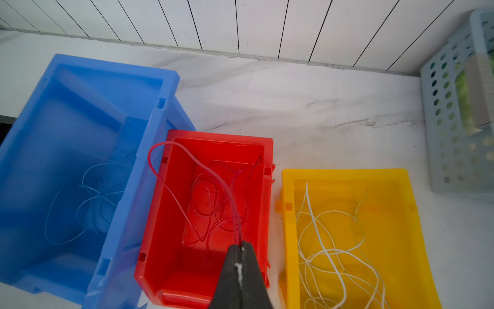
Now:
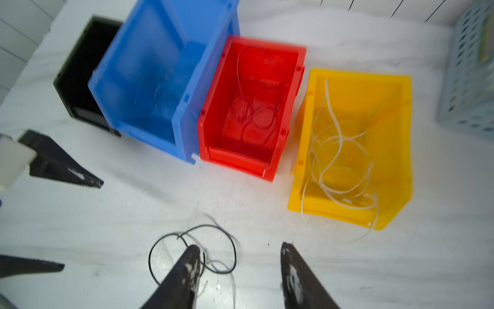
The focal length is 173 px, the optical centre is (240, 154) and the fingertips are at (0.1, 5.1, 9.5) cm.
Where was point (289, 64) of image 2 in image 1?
[256, 155]
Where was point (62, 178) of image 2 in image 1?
out of view
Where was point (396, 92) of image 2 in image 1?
[393, 189]
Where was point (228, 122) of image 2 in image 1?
[187, 230]
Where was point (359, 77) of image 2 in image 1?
[344, 175]
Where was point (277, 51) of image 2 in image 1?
[237, 144]
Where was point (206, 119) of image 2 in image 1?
[148, 263]
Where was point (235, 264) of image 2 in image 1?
out of view
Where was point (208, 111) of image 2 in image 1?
[149, 251]
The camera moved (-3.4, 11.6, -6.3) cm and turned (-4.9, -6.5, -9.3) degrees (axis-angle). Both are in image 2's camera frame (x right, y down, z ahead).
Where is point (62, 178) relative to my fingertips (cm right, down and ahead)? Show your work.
Same point in image 1: out of view, so can't triangulate
Depth ≈ 20.5 cm
Right of the camera ≈ -21.1 cm
Down from the camera ≈ 2.6 cm
From the fingertips = (right, down, depth) - fingertips = (-21.1, 2.6, 20.5) - (0.1, 5.1, 9.5) = (-21.2, -2.5, 11.0) cm
Between the fingers? no
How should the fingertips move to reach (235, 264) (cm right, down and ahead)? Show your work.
Same point in image 1: out of view, so can't triangulate
Depth ≈ 26.5 cm
Right of the camera ≈ -0.7 cm
Down from the camera ≈ 15.7 cm
From the fingertips = (right, down, depth) - fingertips = (-0.7, 15.7, 26.5) - (0.1, 5.1, 9.5) = (-0.8, 10.6, 17.0) cm
Between the fingers? no
